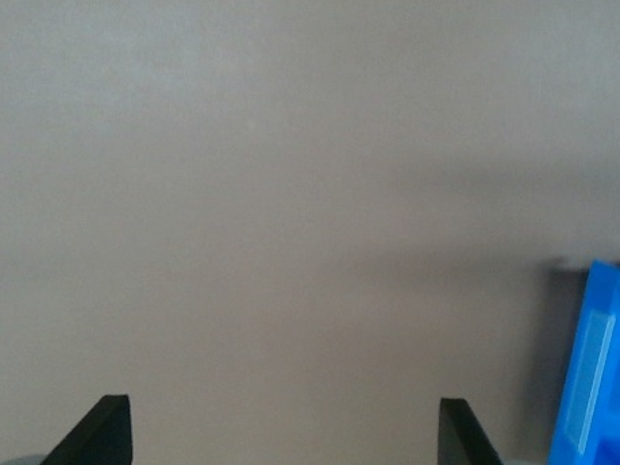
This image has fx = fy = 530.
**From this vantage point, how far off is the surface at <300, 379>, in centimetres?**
60 cm

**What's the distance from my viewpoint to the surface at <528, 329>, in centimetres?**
57 cm

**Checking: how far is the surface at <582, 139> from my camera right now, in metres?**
0.53 m

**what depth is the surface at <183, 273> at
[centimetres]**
58 cm

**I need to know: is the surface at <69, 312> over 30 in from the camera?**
No

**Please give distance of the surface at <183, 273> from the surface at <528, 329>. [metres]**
0.39 m

